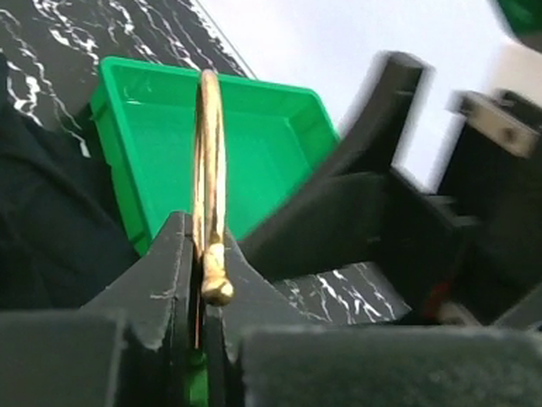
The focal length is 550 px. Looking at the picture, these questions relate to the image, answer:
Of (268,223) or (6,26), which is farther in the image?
(6,26)

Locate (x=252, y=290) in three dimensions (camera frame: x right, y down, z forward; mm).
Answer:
(-3, 15, 98)

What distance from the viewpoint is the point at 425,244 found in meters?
0.239

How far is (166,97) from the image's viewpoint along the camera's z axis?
0.661 m

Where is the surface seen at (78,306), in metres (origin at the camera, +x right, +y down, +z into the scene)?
(-0.029, 0.016, 0.082)

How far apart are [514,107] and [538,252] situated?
0.054m

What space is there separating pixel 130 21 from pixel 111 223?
35.5 centimetres

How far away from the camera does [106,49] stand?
0.659 m

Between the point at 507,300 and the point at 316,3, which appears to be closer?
the point at 507,300

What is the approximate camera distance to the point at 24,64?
1.843 feet

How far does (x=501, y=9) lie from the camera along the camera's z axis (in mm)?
195

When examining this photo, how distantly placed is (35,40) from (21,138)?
20.4 cm

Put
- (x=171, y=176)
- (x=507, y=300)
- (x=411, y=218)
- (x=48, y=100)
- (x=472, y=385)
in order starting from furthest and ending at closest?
(x=171, y=176), (x=48, y=100), (x=411, y=218), (x=507, y=300), (x=472, y=385)

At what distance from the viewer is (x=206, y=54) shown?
80.1 cm

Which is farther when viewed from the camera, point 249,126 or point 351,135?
point 249,126

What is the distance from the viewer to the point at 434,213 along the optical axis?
23.3cm

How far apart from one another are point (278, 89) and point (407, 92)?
55.3 centimetres

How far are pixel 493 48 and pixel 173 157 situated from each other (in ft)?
1.497

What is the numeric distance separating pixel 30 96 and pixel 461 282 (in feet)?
1.567

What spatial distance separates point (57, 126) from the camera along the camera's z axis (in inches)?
21.82

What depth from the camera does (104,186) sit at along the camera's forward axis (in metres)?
0.557

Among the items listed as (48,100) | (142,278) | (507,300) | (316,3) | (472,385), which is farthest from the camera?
(316,3)

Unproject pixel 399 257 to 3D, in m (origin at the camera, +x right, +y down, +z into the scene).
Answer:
(0.056, 0.023, 0.256)
